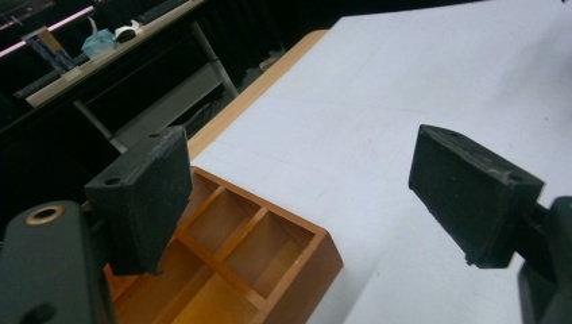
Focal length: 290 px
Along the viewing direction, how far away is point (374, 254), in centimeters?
23.9
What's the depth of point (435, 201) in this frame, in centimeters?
9.1
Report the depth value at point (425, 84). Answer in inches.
14.9
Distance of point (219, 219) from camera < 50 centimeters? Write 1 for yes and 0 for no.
1
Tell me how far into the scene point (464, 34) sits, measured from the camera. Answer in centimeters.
43.6
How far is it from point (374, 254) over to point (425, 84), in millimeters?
251
